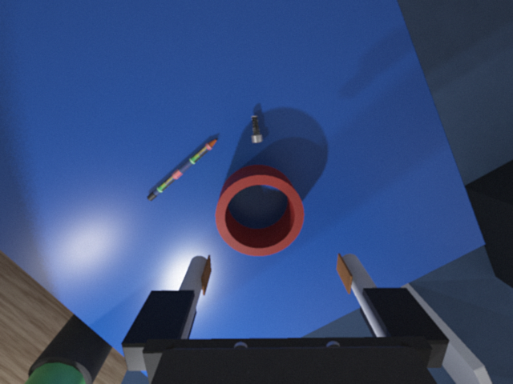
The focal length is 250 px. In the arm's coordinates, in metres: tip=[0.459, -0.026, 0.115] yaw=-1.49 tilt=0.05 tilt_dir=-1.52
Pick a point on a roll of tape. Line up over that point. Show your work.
Roll of tape: at (263, 236)
Where the gripper would land: (259, 187)
Gap right in the picture ≈ 0.002 m
Gap up in the picture ≈ -0.056 m
Picture right, in the arm's axes = (cos(yaw), sin(yaw)) = (cos(-1.49), sin(-1.49)) = (0.081, -0.997)
Picture up, in the arm's axes = (-sin(yaw), cos(yaw)) = (0.997, 0.081)
Move = gap right × picture right + gap up × picture up = 0.002 × (0.081, -0.997) + (-0.056) × (0.997, 0.081) = (-0.056, -0.007) m
New position = tip + move = (0.459, -0.026) + (-0.056, -0.007) = (0.403, -0.033) m
Distance to move = √((-0.056)² + (-0.007)²) = 0.056 m
Lined up to begin with (within 0.02 m)? 0.056 ≥ 0.02, so no
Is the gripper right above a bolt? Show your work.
Bolt: at (256, 130)
Where the gripper would land: (259, 187)
Gap right in the picture ≈ -0.004 m
Gap up in the picture ≈ 0.071 m
Picture right, in the arm's axes = (cos(yaw), sin(yaw)) = (cos(-1.49), sin(-1.49)) = (0.081, -0.997)
Picture up, in the arm's axes = (-sin(yaw), cos(yaw)) = (0.997, 0.081)
Move = gap right × picture right + gap up × picture up = -0.004 × (0.081, -0.997) + 0.071 × (0.997, 0.081) = (0.070, 0.010) m
New position = tip + move = (0.459, -0.026) + (0.070, 0.010) = (0.529, -0.016) m
Distance to move = √(0.070² + 0.010²) = 0.071 m
Lined up (within 0.02 m)? 0.071 ≥ 0.02, so no
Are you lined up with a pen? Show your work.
Pen: at (181, 170)
Where the gripper would land: (259, 187)
Gap right in the picture ≈ -0.091 m
Gap up in the picture ≈ 0.027 m
Picture right, in the arm's axes = (cos(yaw), sin(yaw)) = (cos(-1.49), sin(-1.49)) = (0.081, -0.997)
Picture up, in the arm's axes = (-sin(yaw), cos(yaw)) = (0.997, 0.081)
Move = gap right × picture right + gap up × picture up = -0.091 × (0.081, -0.997) + 0.027 × (0.997, 0.081) = (0.020, 0.093) m
New position = tip + move = (0.459, -0.026) + (0.020, 0.093) = (0.479, 0.067) m
Distance to move = √(0.020² + 0.093²) = 0.095 m
Lined up (within 0.02 m)? 0.095 ≥ 0.02, so no
